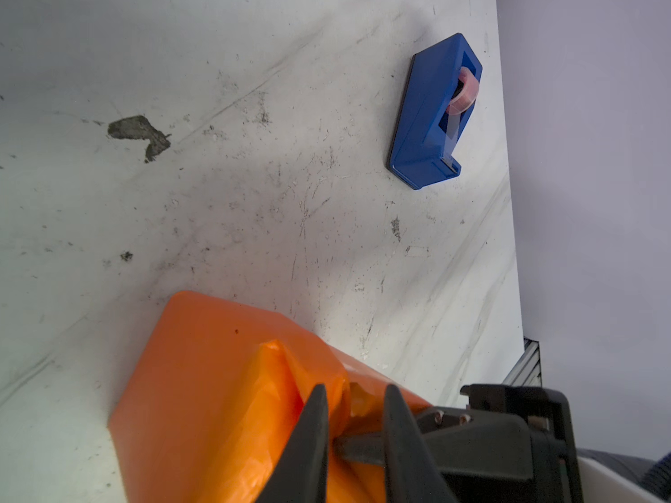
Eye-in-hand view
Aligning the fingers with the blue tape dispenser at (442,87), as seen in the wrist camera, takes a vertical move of 0.072 meters up.
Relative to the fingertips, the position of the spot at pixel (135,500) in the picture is lower.
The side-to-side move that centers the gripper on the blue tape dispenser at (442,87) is 0.093 meters to the right.
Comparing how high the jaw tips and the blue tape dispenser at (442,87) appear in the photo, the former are lower.
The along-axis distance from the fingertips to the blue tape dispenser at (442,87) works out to 0.298 meters.
